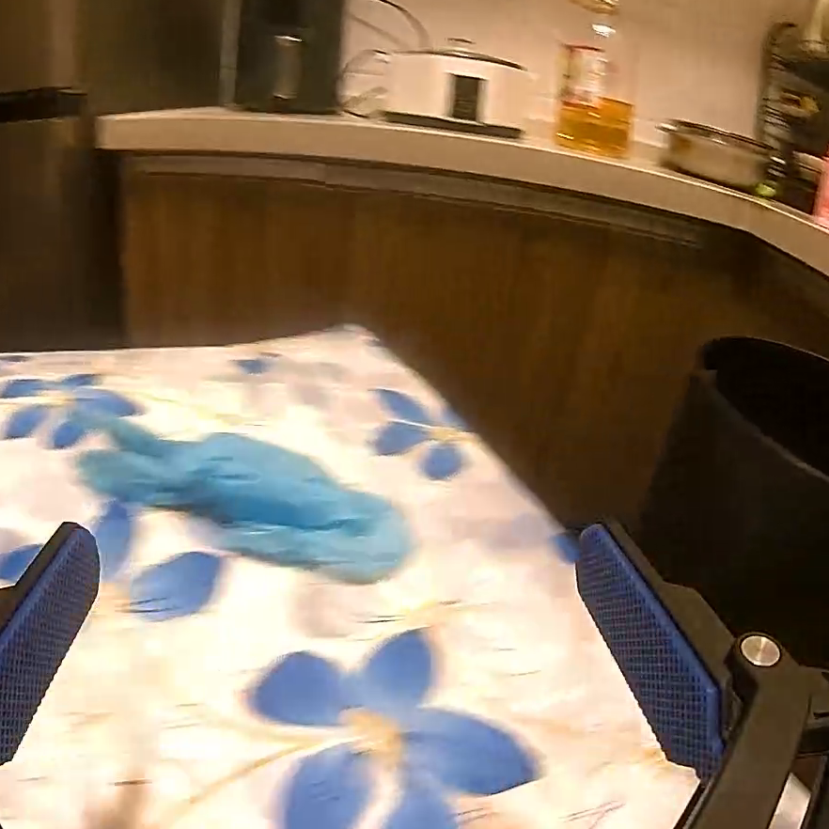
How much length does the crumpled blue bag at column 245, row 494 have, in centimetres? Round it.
15cm
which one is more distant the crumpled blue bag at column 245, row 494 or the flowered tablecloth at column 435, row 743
the crumpled blue bag
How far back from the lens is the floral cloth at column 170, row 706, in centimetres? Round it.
17cm
